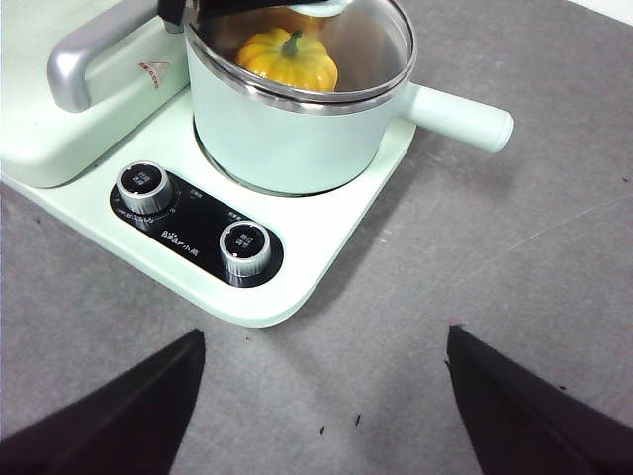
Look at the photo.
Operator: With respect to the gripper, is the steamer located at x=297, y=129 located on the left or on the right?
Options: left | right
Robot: left
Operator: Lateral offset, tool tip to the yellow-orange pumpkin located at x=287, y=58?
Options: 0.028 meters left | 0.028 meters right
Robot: 0.028 meters left
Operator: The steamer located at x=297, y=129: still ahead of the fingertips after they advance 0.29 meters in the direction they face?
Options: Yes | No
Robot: No
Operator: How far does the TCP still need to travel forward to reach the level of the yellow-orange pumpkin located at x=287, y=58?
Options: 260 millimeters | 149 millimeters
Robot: 260 millimeters
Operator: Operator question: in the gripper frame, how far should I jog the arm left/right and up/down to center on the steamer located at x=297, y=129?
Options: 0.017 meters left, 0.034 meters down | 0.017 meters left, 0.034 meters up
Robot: 0.017 meters left, 0.034 meters up
